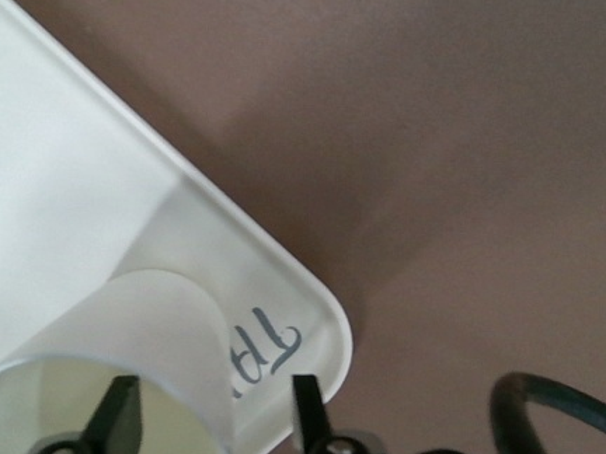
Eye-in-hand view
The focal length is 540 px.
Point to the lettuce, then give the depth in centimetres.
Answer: No lettuce in view, so I can't say.
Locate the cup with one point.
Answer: 122,344
